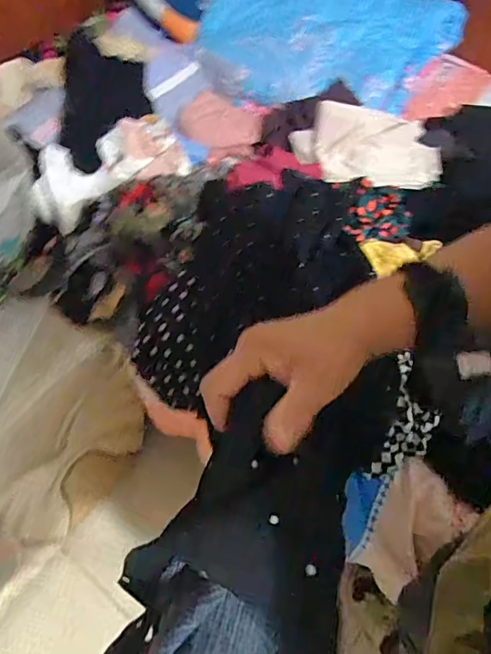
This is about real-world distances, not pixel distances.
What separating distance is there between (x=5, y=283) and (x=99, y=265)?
0.153 meters

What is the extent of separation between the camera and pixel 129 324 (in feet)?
3.067

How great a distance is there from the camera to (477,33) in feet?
3.772

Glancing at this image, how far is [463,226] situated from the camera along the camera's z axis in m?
0.988

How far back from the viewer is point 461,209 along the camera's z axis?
1.000 meters

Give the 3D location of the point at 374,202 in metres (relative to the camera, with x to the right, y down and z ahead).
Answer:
(0.262, -0.258, 0.981)

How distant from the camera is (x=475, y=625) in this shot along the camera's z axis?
1.229 feet

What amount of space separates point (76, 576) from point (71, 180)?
34.22 inches

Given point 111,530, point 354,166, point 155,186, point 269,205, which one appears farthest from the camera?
point 111,530

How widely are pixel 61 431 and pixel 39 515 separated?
0.744 ft

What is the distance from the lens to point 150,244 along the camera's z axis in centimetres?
88.9

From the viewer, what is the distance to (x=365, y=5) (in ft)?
3.600

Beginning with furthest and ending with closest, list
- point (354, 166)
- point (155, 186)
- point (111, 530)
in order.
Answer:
point (111, 530) → point (354, 166) → point (155, 186)

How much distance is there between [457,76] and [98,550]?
1439mm

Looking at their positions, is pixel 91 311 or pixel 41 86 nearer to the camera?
pixel 91 311

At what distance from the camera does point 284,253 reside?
33.19 inches

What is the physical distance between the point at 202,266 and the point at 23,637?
875mm

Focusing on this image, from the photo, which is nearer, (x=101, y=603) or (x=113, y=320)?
(x=113, y=320)

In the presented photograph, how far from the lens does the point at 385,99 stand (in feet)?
3.747

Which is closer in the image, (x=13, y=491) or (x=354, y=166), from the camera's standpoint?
(x=13, y=491)

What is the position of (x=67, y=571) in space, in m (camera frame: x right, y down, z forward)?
(-0.398, 0.534, 1.204)

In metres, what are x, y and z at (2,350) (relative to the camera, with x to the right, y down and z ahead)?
(-0.416, 0.033, 0.868)

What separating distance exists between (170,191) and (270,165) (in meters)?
0.210
